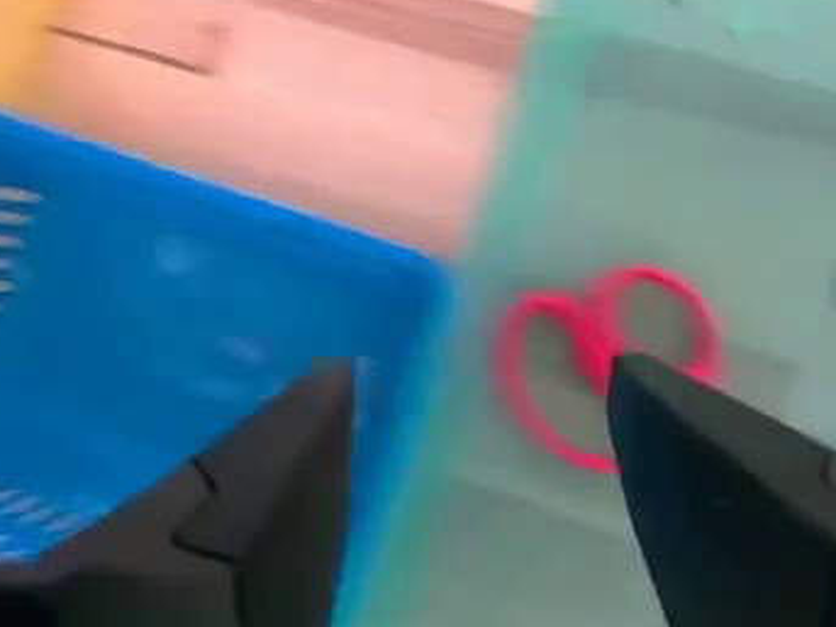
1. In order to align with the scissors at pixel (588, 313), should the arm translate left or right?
Right
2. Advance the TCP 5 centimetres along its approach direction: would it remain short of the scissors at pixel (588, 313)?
Yes
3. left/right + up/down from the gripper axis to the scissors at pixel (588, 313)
Right by 3.4 centimetres and down by 3.4 centimetres
